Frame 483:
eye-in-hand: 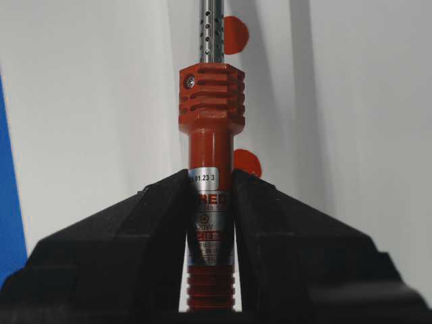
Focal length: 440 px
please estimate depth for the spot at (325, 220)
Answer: 3.7 inches
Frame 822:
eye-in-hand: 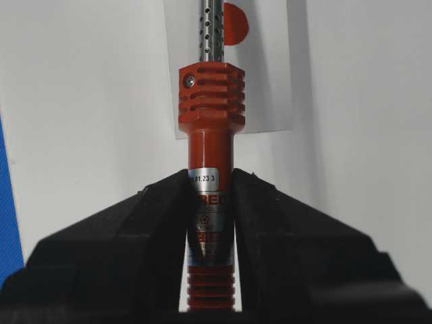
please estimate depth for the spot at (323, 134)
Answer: 8.4 inches
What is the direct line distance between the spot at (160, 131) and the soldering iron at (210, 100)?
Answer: 2.7 inches
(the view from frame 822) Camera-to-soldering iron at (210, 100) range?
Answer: 5.9 inches
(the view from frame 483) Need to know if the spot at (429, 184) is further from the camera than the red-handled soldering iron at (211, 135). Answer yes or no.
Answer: yes
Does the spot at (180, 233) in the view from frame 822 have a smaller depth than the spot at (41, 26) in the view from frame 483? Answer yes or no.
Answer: yes
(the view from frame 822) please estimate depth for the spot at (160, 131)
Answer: 8.4 inches
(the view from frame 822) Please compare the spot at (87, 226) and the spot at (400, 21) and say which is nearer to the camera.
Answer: the spot at (87, 226)
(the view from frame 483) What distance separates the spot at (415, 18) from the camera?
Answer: 8.1 inches
